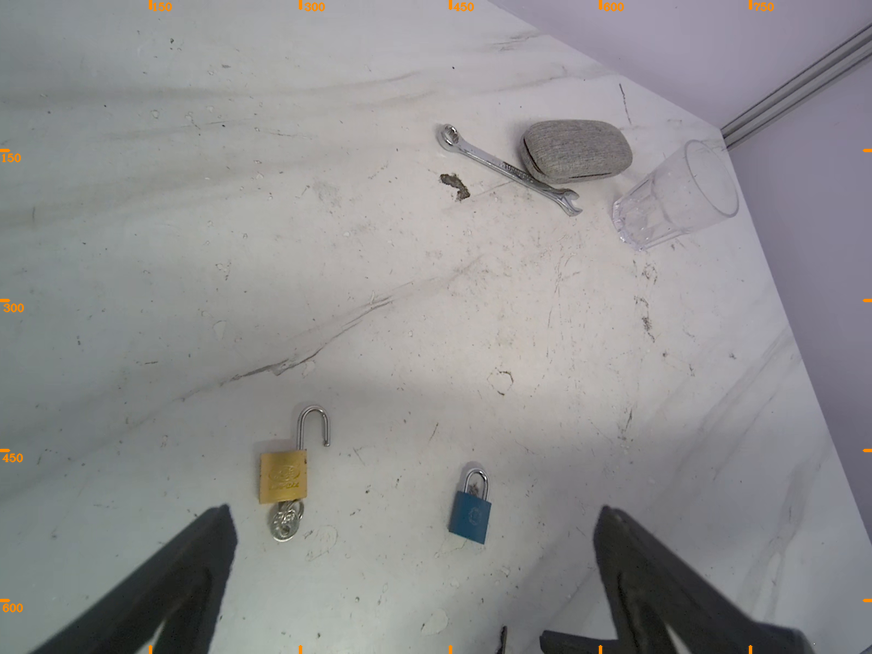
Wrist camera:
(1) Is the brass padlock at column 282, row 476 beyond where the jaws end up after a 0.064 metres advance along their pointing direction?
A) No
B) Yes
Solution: B
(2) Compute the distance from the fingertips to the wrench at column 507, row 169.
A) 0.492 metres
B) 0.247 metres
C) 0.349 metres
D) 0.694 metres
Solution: C
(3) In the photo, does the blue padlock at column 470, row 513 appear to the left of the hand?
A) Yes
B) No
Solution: B
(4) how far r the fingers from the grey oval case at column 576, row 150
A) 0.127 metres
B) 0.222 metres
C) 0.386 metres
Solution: C
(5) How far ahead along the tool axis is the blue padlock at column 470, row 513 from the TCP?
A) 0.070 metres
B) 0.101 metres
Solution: B
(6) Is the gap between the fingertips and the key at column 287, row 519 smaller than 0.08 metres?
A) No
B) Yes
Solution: A
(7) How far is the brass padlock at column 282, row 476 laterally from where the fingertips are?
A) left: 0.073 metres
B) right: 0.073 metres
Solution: A
